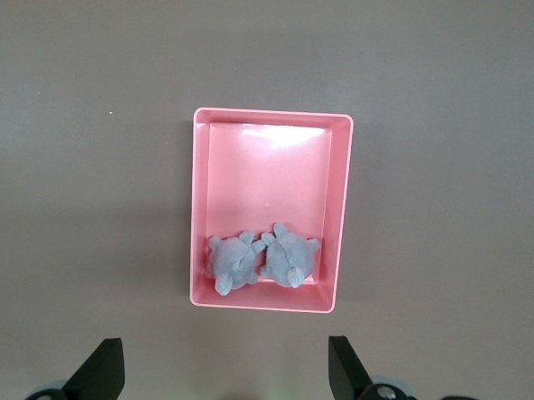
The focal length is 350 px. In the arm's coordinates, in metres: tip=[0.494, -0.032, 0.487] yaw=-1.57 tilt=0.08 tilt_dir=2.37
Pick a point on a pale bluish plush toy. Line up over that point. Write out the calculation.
Pale bluish plush toy: at (289, 265)
Where the gripper would land: (254, 203)
Offset right in the picture ≈ 0.060 m
Offset up in the picture ≈ -0.096 m
Picture right, in the arm's axes = (cos(yaw), sin(yaw)) = (cos(-1.57), sin(-1.57)) = (0.001, -1.000)
Picture up, in the arm's axes = (-sin(yaw), cos(yaw)) = (1.000, 0.001)
Move = offset right * picture right + offset up * picture up = 0.060 * (0.001, -1.000) + (-0.096) * (1.000, 0.001) = (-0.096, -0.060) m
Goal = tip + move = (0.494, -0.032) + (-0.096, -0.060) = (0.398, -0.092) m
Length of the move = sqrt((-0.096)^2 + (-0.060)^2) = 0.113 m
Lined up to begin with (within 0.02 m)? 0.113 >= 0.02, so no
